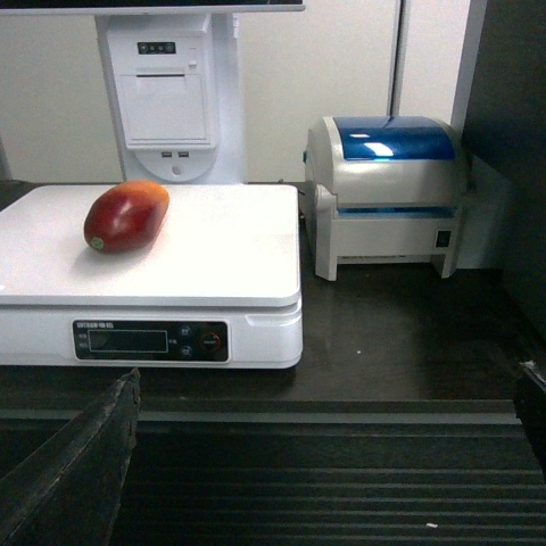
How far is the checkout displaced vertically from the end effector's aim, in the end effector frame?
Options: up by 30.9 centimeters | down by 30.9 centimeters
down by 30.9 centimeters

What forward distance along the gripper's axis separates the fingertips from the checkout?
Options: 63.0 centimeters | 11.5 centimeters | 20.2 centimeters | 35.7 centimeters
20.2 centimeters

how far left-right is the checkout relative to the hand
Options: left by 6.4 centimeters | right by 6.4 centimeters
right by 6.4 centimeters

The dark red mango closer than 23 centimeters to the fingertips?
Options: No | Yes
No

